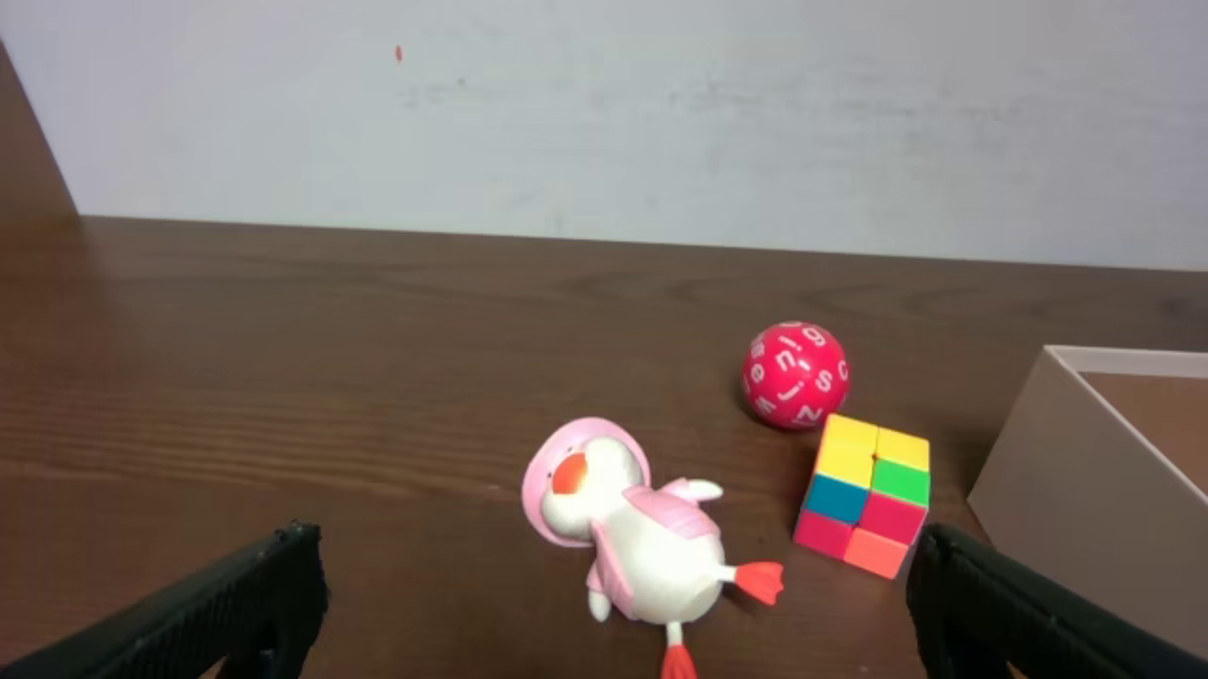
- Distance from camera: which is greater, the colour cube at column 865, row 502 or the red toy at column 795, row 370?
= red toy
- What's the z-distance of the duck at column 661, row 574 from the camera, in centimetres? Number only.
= 24.1
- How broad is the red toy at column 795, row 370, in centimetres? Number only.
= 5.8
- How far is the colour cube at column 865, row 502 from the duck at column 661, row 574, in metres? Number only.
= 0.101
